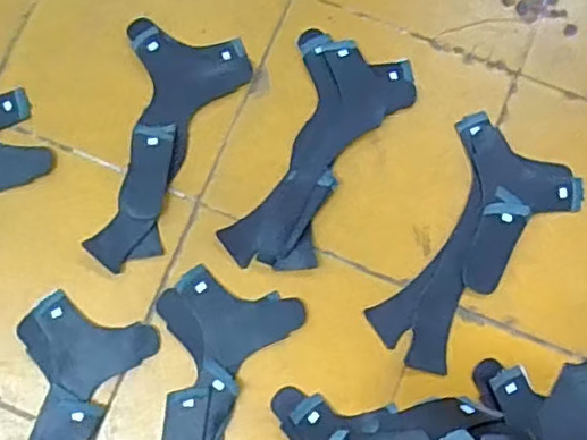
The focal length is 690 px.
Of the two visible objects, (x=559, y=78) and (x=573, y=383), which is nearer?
(x=573, y=383)

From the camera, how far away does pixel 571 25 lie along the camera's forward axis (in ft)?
1.865

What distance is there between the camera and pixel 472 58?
0.563 meters

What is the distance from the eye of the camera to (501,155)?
547mm

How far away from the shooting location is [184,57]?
56.9cm

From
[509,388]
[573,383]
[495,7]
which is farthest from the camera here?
[495,7]

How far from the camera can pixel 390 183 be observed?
54.9cm

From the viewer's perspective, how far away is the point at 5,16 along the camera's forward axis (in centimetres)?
58.2

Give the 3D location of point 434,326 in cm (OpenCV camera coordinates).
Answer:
(10.9, 8.2, 52.6)

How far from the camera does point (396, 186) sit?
54.7 centimetres

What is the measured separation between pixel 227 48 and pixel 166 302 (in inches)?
8.40

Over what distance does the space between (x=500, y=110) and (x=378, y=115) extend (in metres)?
0.100

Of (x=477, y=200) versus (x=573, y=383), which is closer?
(x=573, y=383)

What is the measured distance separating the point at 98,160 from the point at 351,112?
20.7cm

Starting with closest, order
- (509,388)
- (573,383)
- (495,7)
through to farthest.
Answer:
1. (573,383)
2. (509,388)
3. (495,7)

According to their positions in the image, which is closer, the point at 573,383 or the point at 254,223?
the point at 573,383

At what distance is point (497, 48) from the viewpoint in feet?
1.854

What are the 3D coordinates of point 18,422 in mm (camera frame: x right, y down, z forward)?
(-207, 153, 527)

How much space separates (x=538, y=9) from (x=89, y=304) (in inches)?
17.32

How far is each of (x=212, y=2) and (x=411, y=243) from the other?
0.261 m

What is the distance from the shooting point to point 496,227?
0.532 m

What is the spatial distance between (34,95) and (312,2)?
0.242 metres

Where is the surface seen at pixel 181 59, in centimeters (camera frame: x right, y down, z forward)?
(-9.2, -13.2, 56.9)
